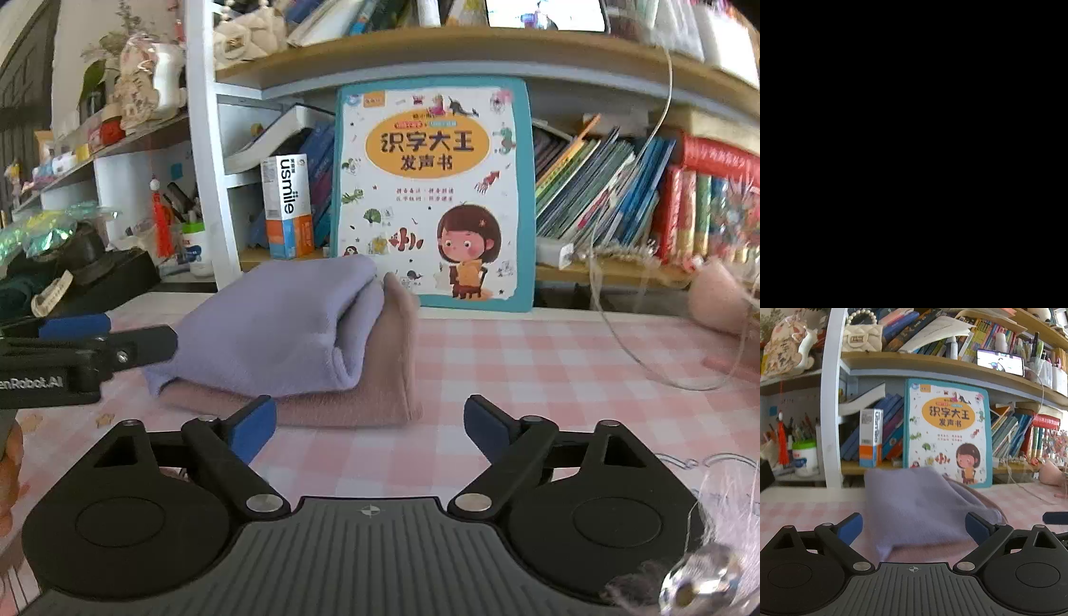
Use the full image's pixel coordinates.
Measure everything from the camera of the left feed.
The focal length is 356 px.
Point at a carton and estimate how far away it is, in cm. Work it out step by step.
Location: (287, 206)
Opposite edges: (264, 209), (310, 205)
Size in pixels = sqrt((310 - 264)**2 + (209 - 205)**2) = 46 px
Physical size ~ 6.4 cm
Depth = focal length * physical size / size in pixels = 356 * 6.4 / 46 = 49.5 cm
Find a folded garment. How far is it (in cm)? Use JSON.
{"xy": [281, 328], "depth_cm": 25.6}
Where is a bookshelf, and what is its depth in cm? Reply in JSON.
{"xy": [476, 53], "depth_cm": 34.2}
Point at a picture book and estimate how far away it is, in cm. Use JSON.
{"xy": [430, 195], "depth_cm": 38.2}
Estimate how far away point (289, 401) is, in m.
0.22
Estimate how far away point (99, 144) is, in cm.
54.1
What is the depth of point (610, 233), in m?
0.39
